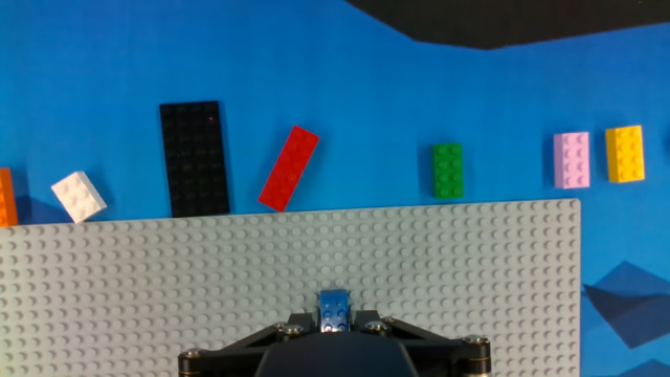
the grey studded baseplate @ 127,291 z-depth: 274 mm
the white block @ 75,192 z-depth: 257 mm
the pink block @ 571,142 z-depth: 276 mm
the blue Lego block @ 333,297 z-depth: 272 mm
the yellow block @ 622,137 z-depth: 279 mm
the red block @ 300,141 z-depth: 265 mm
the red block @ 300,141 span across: 16 mm
